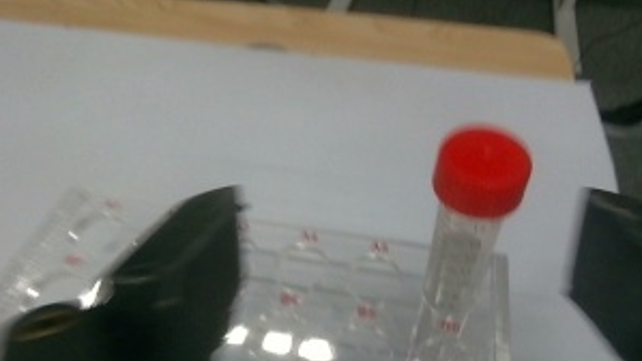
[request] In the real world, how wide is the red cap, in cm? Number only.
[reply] 2.0
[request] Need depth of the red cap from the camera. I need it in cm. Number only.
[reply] 9.9
